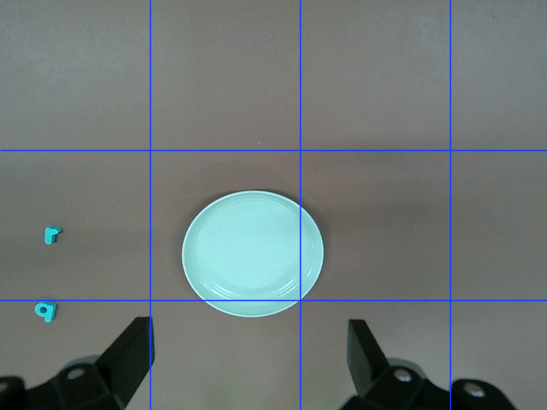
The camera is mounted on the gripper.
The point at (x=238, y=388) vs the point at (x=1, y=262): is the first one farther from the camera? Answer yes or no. yes
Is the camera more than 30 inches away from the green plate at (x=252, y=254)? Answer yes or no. no
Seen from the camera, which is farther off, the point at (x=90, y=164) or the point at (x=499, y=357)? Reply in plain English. My answer is the point at (x=499, y=357).
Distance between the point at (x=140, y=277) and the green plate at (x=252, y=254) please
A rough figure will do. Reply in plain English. I'd say 7 inches.
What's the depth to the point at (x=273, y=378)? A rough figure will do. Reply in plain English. Around 23 inches.
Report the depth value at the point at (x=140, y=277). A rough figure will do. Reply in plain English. Looks like 19 inches.
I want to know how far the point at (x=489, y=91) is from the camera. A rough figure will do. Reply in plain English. 17 inches, roughly.
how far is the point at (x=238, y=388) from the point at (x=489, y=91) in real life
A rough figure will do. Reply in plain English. Approximately 24 inches.
